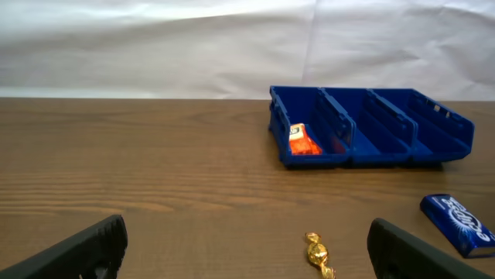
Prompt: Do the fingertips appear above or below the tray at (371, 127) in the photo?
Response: In the photo, the fingertips are below the tray at (371, 127).

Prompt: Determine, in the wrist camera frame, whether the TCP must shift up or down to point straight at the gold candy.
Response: In the picture, down.

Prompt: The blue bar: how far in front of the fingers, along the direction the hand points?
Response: The blue bar: 15.6 cm.

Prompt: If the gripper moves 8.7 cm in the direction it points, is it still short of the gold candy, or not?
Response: Yep.

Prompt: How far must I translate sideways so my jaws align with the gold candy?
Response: Just about 7.1 cm to the right.

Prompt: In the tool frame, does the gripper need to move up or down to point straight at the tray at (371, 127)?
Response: The gripper should go down.

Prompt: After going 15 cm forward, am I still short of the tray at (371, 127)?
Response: Yep.

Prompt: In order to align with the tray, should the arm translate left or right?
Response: Should be right.

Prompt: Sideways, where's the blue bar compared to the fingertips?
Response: About 23.5 cm to the right.

